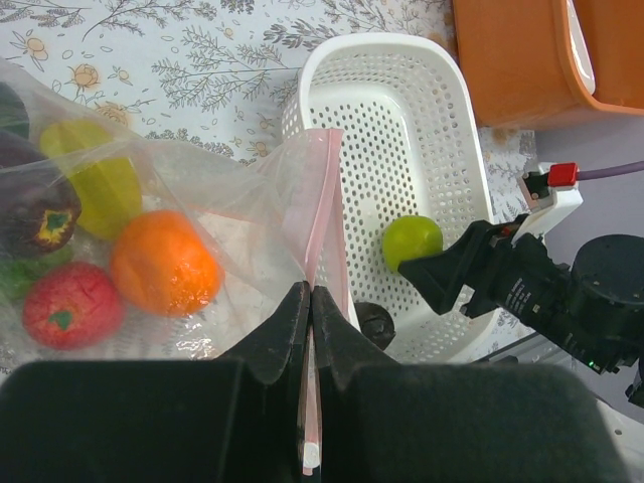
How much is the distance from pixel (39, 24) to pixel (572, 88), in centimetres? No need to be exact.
53 cm
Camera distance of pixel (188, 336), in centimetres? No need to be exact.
34 cm
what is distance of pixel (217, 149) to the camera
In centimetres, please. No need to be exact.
39 cm
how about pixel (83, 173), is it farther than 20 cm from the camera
yep
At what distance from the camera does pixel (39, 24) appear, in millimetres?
312 mm
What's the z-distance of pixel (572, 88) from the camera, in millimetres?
448 mm
